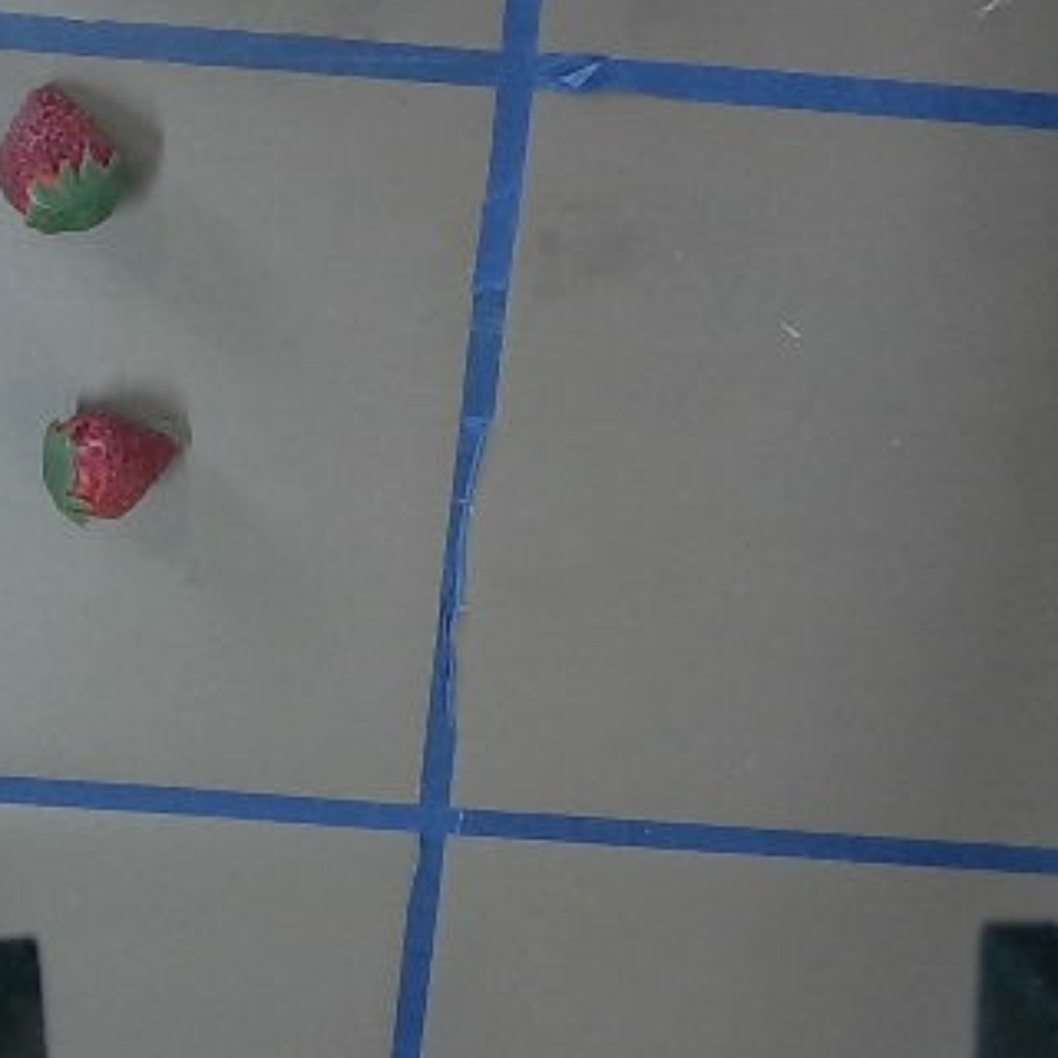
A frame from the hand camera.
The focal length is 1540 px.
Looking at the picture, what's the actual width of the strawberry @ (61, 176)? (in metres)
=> 0.03
